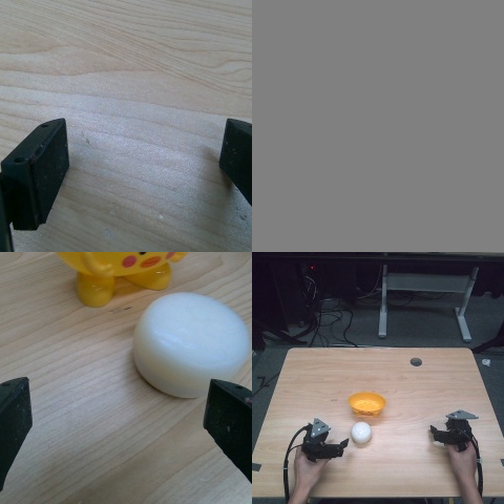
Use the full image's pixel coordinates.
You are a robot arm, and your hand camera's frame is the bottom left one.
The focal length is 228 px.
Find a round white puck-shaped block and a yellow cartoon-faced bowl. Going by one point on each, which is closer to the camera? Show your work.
Round white puck-shaped block: at (190, 340), depth: about 12.4 cm
Yellow cartoon-faced bowl: at (120, 273), depth: about 16.1 cm
Depths: 12.4 < 16.1
Answer: round white puck-shaped block
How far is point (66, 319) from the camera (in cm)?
17.6
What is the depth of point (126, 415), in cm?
13.8
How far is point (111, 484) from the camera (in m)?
0.117
